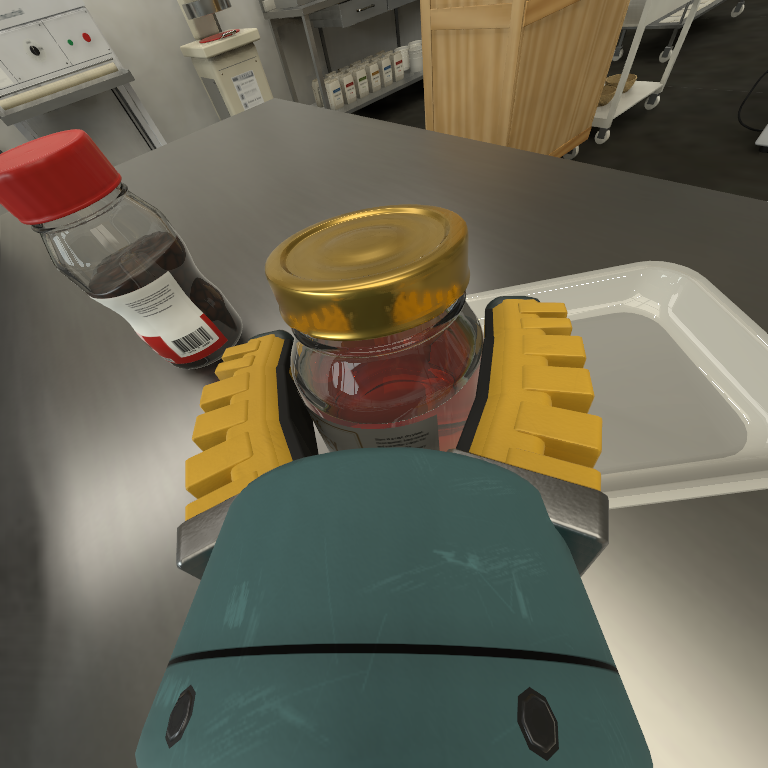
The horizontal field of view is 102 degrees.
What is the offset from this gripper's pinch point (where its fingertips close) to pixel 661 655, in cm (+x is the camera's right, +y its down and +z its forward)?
(12.4, 13.2, 2.3)

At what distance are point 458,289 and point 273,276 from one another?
0.048 metres

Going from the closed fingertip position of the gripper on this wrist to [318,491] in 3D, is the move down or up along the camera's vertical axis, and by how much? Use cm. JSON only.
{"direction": "down", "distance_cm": 2.4}

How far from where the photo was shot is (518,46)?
1.350 meters

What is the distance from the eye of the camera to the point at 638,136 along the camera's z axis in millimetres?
2220

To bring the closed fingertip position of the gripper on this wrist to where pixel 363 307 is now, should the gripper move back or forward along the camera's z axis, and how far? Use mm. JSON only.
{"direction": "back", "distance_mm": 48}

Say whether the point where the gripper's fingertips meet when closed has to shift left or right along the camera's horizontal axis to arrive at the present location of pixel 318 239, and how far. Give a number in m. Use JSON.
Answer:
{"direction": "left", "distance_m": 0.022}

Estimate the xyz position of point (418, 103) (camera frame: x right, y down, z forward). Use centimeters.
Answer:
(38.2, -310.5, 341.3)

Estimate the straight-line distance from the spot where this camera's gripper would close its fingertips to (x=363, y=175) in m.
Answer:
0.476

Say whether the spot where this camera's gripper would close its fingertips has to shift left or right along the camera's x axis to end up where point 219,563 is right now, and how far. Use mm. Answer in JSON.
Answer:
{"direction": "left", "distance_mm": 26}

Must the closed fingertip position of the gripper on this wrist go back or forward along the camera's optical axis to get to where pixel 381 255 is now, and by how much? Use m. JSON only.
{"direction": "back", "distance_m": 0.038}

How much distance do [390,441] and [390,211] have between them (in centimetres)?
7.5

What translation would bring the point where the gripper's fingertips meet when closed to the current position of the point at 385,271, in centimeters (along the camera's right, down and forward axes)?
(-0.2, -1.7, -4.8)

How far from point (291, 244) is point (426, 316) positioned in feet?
0.165

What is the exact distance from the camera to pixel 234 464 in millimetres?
72

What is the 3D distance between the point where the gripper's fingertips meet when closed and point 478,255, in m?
0.258

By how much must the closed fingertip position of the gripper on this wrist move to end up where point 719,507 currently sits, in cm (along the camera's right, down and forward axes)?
(18.0, 7.6, 5.0)

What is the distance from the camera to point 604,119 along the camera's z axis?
2138 mm

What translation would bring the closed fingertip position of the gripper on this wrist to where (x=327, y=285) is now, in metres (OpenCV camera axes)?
(-0.015, -0.013, -0.048)

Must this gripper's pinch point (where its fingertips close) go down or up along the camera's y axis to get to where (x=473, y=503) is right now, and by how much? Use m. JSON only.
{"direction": "down", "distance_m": 0.025}
